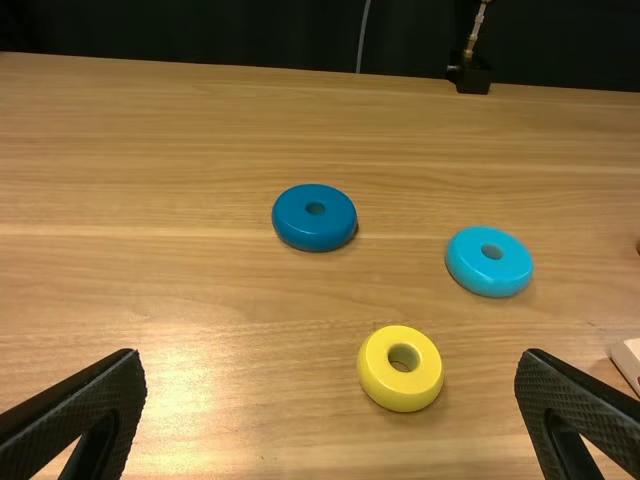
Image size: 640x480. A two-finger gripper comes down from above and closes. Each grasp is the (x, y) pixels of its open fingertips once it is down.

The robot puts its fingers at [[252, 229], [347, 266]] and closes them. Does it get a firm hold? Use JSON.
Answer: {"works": false, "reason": "slips"}

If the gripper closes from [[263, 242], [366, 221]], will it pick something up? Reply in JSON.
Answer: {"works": true}

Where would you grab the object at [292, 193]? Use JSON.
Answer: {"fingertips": [[258, 217], [368, 227]]}

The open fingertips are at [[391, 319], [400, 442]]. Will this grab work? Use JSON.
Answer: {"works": true}

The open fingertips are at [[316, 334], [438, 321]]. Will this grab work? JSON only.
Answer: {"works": false, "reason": "slips"}

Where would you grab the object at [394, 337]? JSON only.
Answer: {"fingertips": [[342, 346], [455, 404]]}

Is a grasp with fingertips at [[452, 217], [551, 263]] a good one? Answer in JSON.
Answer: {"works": false, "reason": "slips"}

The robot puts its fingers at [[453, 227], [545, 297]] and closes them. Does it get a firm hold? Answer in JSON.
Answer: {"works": true}

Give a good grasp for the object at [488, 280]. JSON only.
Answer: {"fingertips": [[434, 242], [540, 294]]}

